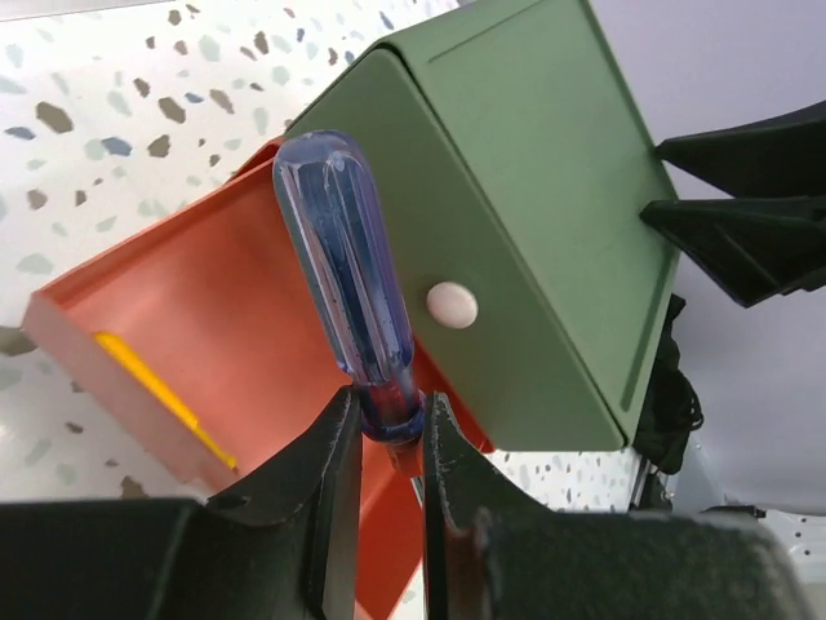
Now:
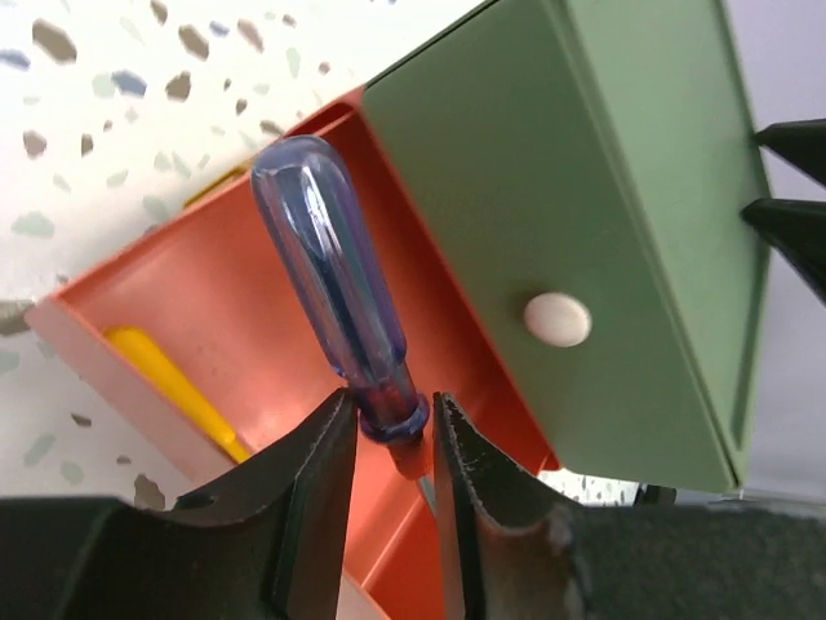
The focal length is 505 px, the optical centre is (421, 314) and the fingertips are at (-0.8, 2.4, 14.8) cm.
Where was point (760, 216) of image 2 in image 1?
[656, 216]
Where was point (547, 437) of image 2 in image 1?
[480, 423]
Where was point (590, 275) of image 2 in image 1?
[470, 265]
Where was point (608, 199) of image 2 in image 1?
[470, 203]
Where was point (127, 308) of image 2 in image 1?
[113, 315]
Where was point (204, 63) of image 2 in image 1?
[181, 127]
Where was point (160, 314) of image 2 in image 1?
[139, 328]
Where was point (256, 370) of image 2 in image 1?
[227, 379]
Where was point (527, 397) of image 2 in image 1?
[448, 380]
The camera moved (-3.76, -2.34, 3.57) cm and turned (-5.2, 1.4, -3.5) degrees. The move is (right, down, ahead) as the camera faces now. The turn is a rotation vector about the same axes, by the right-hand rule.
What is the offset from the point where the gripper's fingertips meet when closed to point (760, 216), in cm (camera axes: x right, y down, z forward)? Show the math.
In image 1: (656, 216)
Lens distortion: small
Without the rotation = (656, 216) rotated by (5.2, -1.4, 3.5) degrees = (653, 183)
Parallax in x = 653 - 760 = -107 px
Pixels from centre = 653 - 421 = 232 px
Depth = (focal length × move right - pixels from centre × move ahead) / parallax = (505 × (-3.76) - 232 × 3.57) / (-107) = (-1898.8 - 828.24) / (-107) = -2727.04 / (-107) = 25.5 cm
Right of the camera ≈ 17.4 cm
Down from the camera ≈ -5.0 cm
Offset = (right, down, depth) - fingertips = (17.4, -5.0, 25.5) - (-0.8, 2.4, 14.8) = (18.2, -7.4, 10.7) cm
Would the fingertips close on that exact spot? no
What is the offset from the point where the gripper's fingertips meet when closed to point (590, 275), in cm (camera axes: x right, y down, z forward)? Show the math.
In image 1: (470, 265)
Lens distortion: small
Without the rotation = (470, 265) rotated by (5.2, -1.4, 3.5) degrees = (462, 221)
Parallax in x = 462 - 590 = -128 px
Pixels from centre = 462 - 421 = 41 px
Depth = (focal length × move right - pixels from centre × move ahead) / parallax = (505 × (-3.76) - 41 × 3.57) / (-128) = (-1898.8 - 146.37) / (-128) = -2045.17 / (-128) = 16.0 cm
Right of the camera = (x - centre x) × depth / focal length = (590 - 421) × 16.0 / 505 = 5.4 cm
Down from the camera = (y - centre y) × depth / focal length = (275 - 314) × 16.0 / 505 = -1.2 cm
Offset = (right, down, depth) - fingertips = (5.4, -1.2, 16.0) - (-0.8, 2.4, 14.8) = (6.2, -3.6, 1.2) cm
Would the fingertips close on that exact spot? no
